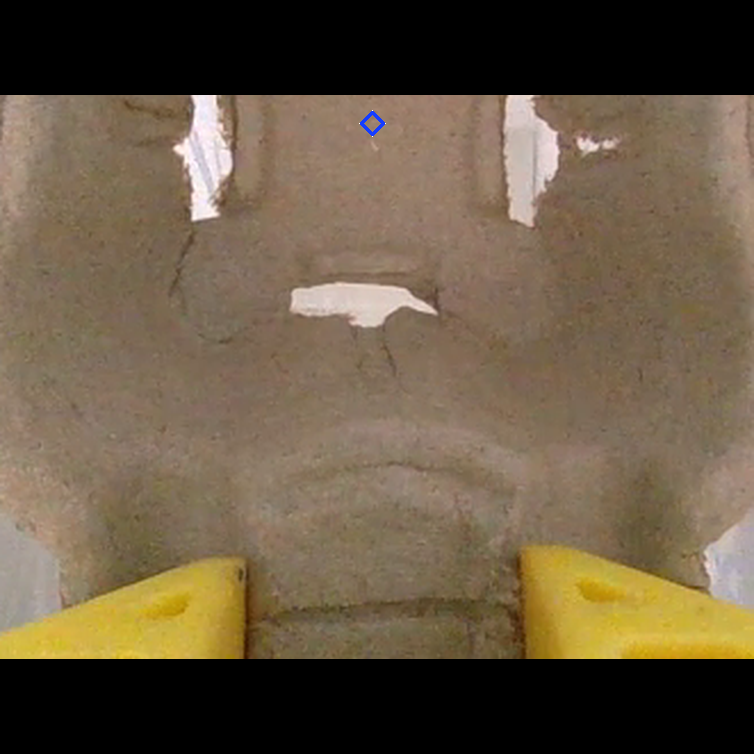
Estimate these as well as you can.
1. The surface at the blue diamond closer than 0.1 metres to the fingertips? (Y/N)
Y
